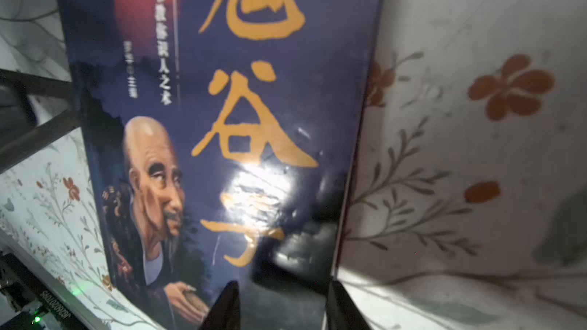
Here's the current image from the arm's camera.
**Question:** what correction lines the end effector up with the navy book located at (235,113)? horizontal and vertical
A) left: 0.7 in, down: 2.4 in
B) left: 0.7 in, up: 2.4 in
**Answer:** B) left: 0.7 in, up: 2.4 in

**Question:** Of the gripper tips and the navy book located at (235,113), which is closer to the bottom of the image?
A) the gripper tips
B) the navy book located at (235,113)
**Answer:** A) the gripper tips

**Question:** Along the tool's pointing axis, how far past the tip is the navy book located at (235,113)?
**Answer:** 0.8 in

